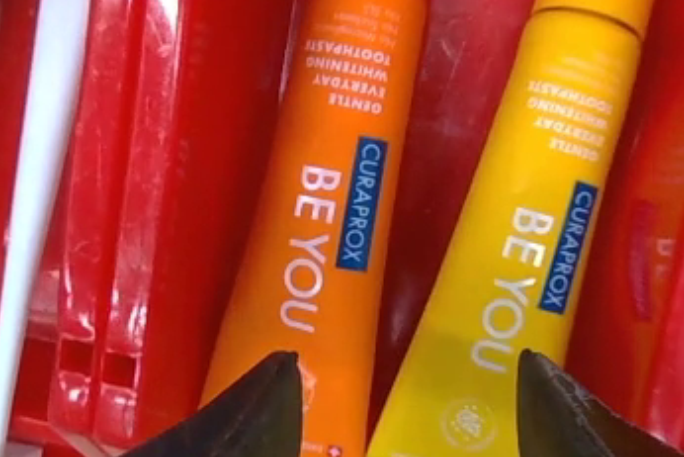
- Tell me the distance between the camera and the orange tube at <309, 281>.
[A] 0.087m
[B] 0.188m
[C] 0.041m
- B
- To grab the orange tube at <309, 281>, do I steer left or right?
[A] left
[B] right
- A
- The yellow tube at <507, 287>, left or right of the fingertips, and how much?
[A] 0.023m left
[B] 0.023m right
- B
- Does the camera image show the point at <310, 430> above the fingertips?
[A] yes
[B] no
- B
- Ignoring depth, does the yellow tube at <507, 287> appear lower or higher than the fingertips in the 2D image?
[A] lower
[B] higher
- B
